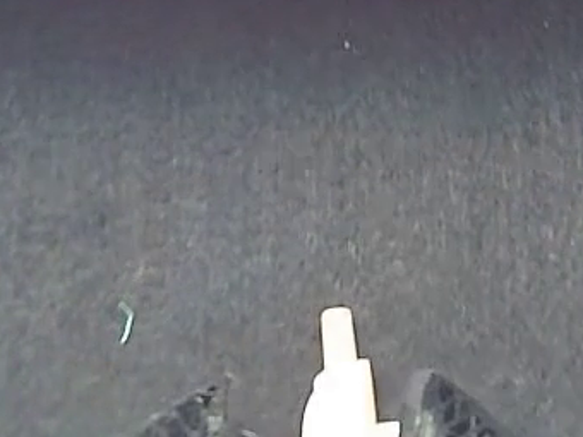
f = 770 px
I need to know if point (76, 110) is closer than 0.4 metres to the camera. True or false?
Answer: true
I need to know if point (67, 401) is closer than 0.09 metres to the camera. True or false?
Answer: false
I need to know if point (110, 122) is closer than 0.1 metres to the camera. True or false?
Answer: false
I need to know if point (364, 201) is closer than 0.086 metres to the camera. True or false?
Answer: false
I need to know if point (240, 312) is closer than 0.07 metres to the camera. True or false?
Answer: false
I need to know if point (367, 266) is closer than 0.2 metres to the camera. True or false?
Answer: true
